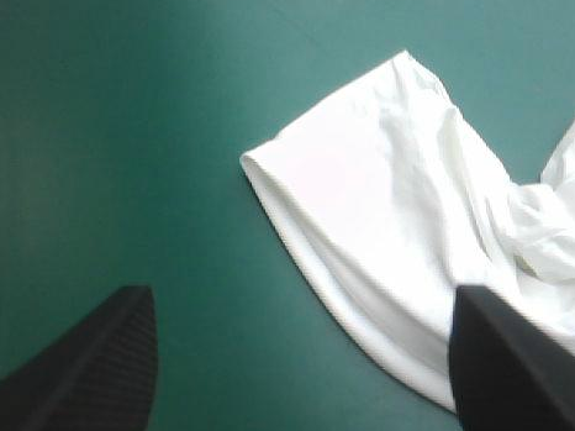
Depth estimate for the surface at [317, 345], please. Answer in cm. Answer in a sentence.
The distance from the camera to the surface at [317, 345] is 36.8 centimeters.
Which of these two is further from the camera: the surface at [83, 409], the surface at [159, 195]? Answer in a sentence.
Of the surface at [83, 409] and the surface at [159, 195], the camera is farther from the surface at [159, 195].
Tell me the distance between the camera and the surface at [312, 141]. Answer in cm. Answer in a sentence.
The estimated depth of the surface at [312, 141] from the camera is 41.2 centimeters.
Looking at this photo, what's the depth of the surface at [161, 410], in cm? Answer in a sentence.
The distance from the camera to the surface at [161, 410] comes out to 36.3 centimeters.
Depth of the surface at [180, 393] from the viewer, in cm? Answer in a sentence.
The estimated depth of the surface at [180, 393] from the camera is 36.5 centimeters.
